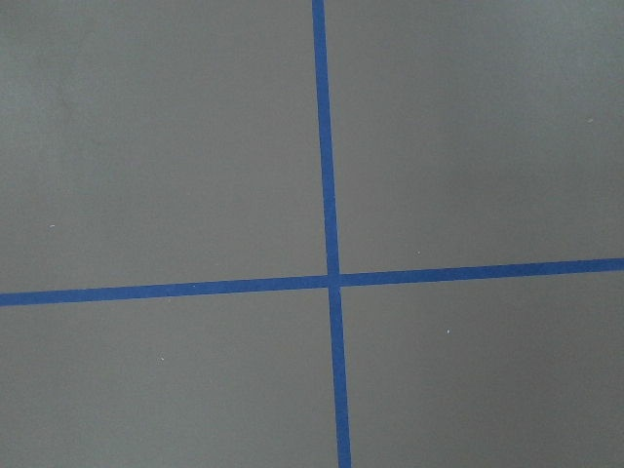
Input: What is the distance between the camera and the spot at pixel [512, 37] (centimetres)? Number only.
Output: 38.2
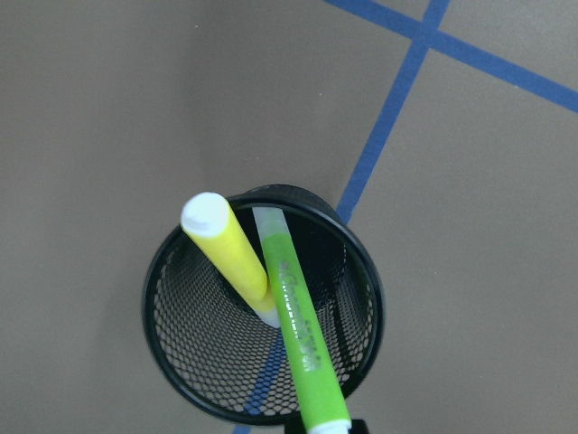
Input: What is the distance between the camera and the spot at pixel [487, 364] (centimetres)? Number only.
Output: 25.4
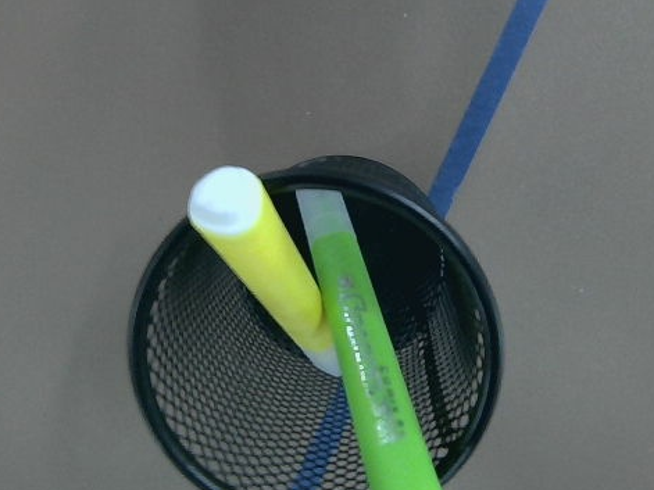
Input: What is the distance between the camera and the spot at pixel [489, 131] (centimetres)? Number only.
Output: 23.4
